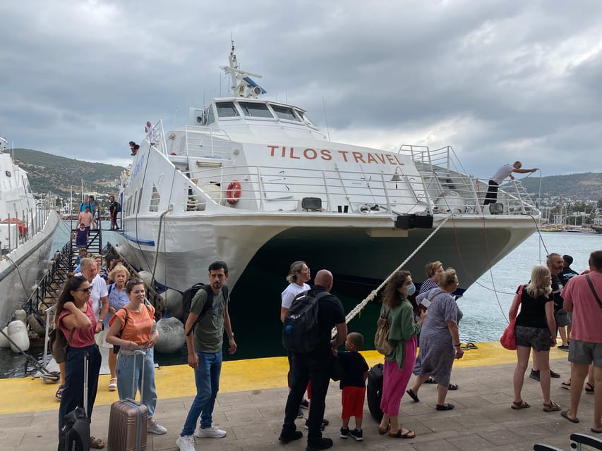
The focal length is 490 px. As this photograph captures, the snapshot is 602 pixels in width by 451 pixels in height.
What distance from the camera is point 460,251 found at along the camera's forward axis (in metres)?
11.1

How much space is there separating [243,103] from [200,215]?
7.02 metres

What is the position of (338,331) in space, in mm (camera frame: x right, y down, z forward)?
(284, 807, 3727)

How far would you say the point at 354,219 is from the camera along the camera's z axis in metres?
8.59

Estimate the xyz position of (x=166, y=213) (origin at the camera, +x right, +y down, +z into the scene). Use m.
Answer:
(-2.70, -0.25, 9.84)

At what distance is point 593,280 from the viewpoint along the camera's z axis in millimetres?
4102

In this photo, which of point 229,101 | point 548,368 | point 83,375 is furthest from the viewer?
point 229,101

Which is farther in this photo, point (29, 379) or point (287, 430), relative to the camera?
point (29, 379)

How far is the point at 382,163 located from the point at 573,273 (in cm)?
503

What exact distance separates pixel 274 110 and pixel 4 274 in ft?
28.2

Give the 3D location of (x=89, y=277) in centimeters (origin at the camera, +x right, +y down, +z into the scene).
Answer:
(-214, 53, 497)

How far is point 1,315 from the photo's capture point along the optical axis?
950 cm

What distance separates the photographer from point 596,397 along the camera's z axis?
412 cm

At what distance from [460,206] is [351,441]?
7509mm

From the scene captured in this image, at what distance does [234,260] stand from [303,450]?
518 centimetres

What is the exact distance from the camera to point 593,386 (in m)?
5.13

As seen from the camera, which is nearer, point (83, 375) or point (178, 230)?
point (83, 375)

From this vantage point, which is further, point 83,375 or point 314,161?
point 314,161

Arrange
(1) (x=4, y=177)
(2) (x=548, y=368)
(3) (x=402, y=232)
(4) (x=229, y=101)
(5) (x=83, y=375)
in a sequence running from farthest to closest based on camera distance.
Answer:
(1) (x=4, y=177), (4) (x=229, y=101), (3) (x=402, y=232), (2) (x=548, y=368), (5) (x=83, y=375)

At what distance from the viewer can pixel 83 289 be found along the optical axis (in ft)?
11.8

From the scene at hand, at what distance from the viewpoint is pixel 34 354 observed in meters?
9.56

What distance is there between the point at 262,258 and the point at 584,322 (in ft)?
34.0

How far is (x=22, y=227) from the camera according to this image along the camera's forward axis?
1366 cm
